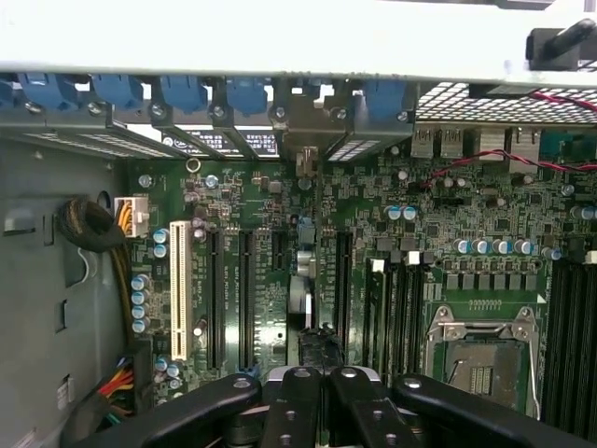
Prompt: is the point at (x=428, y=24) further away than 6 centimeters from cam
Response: Yes

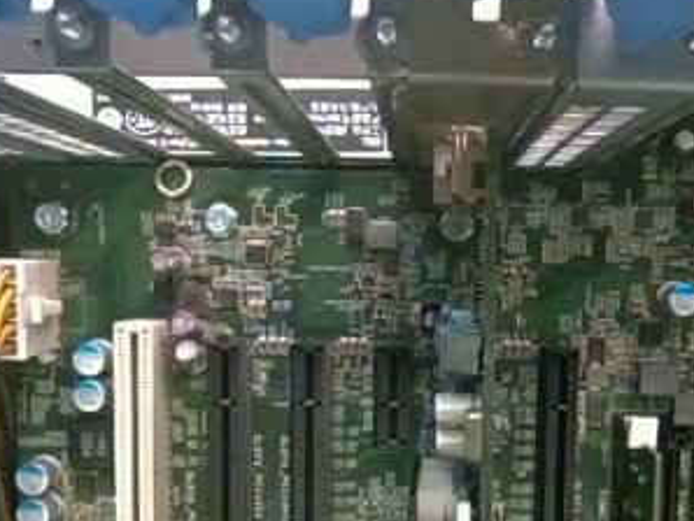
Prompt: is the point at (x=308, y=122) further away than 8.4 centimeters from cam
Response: Yes

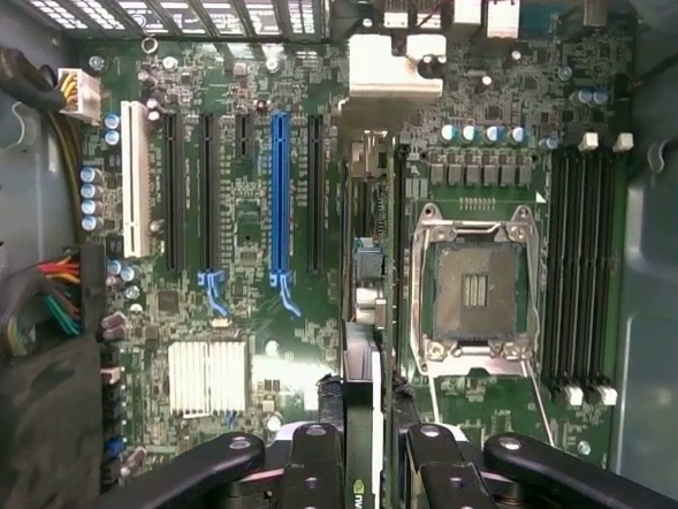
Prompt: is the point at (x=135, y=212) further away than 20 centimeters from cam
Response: Yes

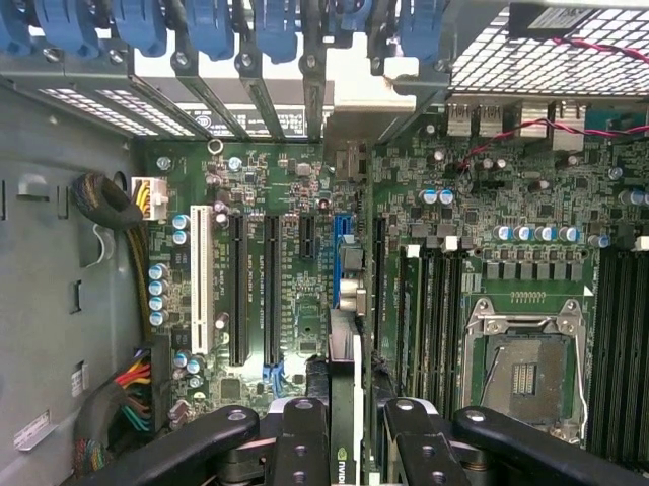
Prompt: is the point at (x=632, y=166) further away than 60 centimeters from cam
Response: No

